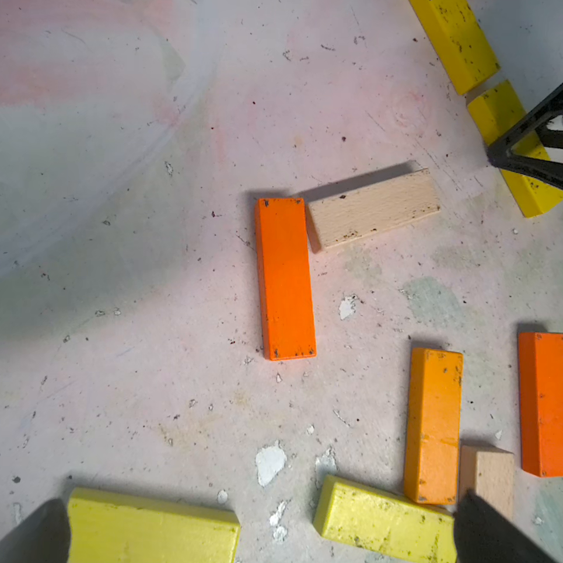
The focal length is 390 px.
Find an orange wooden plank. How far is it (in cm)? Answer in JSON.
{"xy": [434, 366], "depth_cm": 24.4}
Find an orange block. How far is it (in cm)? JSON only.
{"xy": [279, 213], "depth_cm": 22.9}
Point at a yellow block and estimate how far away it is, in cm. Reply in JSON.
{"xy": [151, 537], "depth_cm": 20.1}
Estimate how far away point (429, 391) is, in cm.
24.2
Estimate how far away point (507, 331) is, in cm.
27.4
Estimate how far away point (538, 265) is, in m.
0.284
